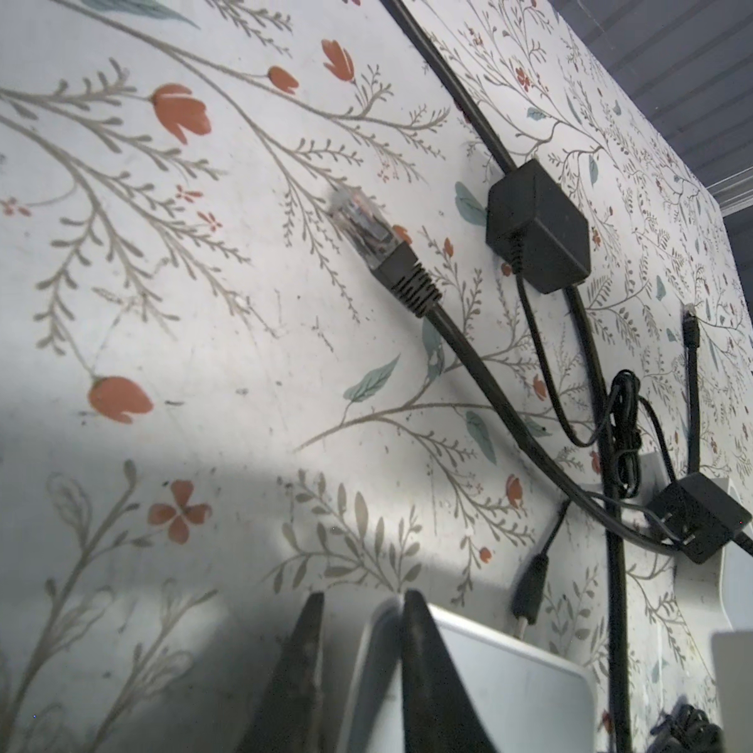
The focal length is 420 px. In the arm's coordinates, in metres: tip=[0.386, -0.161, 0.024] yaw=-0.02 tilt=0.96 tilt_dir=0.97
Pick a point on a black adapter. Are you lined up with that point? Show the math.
Black adapter: pixel (536, 223)
Going straight down, the gripper lands at: (360, 621)
Offset right in the picture ≈ 0.092 m
Offset up in the picture ≈ 0.133 m
Picture right, in the arm's axes = (cos(yaw), sin(yaw)) = (cos(-0.02), sin(-0.02)) = (1.000, -0.020)
Picture up, in the arm's axes = (-sin(yaw), cos(yaw)) = (0.020, 1.000)
Move = offset right × picture right + offset up × picture up = 0.092 × (1.000, -0.020) + 0.133 × (0.020, 1.000) = (0.095, 0.131) m
Target = tip + move = (0.386, -0.161) + (0.095, 0.131) = (0.481, -0.030) m
Distance to move = √(0.095² + 0.131²) = 0.162 m
Lined up (within 0.02 m)? 0.162 ≥ 0.02, so no
